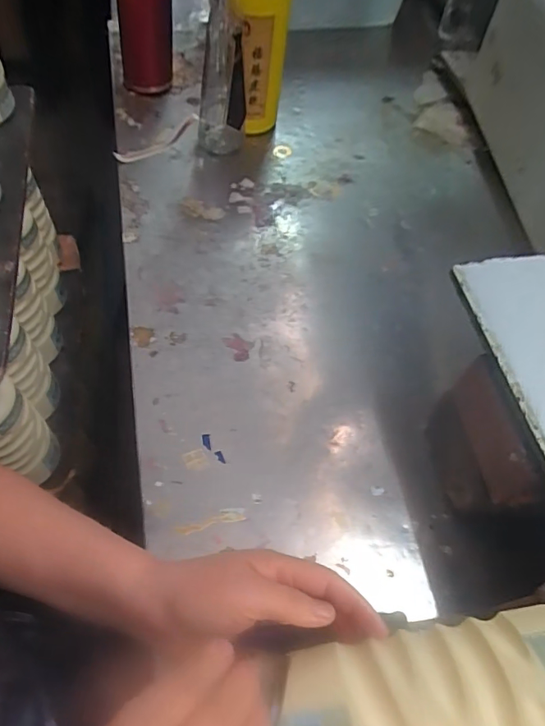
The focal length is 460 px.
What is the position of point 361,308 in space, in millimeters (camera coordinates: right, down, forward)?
(94, -47, 616)

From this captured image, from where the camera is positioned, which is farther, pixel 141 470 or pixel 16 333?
pixel 16 333

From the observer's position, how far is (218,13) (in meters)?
0.626

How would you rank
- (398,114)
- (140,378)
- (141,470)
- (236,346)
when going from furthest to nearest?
1. (398,114)
2. (236,346)
3. (140,378)
4. (141,470)

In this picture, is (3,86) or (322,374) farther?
(3,86)

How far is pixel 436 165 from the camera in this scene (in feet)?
2.662

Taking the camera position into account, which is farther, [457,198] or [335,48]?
[335,48]

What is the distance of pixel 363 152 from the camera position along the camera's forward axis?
0.816 meters

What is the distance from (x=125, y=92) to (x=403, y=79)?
45.3 cm

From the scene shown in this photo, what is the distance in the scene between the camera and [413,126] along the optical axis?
0.870 meters

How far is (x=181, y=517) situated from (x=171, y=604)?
0.528 feet

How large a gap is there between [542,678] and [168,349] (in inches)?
17.05

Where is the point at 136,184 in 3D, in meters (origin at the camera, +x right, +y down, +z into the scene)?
(-0.202, -0.227, 0.690)

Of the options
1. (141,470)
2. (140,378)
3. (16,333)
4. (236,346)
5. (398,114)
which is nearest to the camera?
(141,470)

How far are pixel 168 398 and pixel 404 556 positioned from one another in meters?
0.278

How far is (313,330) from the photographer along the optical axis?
0.582 meters

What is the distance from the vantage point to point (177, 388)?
0.495 m

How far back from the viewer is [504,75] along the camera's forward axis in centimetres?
84.2

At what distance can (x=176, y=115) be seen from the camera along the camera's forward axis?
31.28 inches

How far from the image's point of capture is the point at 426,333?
1.911 ft

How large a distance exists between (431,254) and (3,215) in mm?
547

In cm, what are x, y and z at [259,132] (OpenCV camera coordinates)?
(-4.0, -32.1, 80.9)

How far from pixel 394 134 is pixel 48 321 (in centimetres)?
61.9
